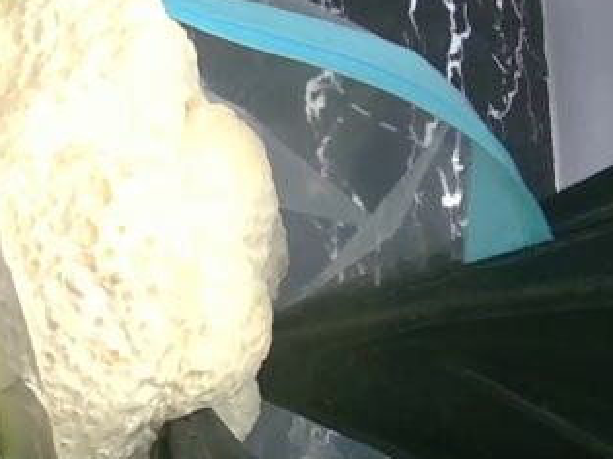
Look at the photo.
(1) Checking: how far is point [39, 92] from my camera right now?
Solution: Approximately 0.111 metres
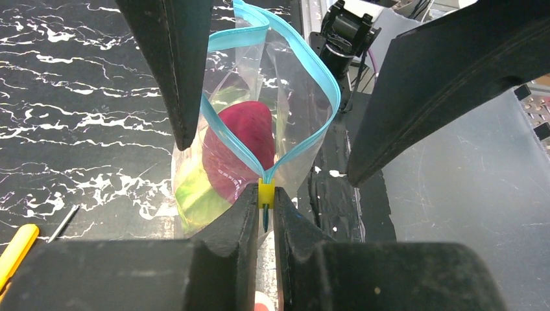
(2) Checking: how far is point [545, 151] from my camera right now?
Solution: Approximately 0.573 metres
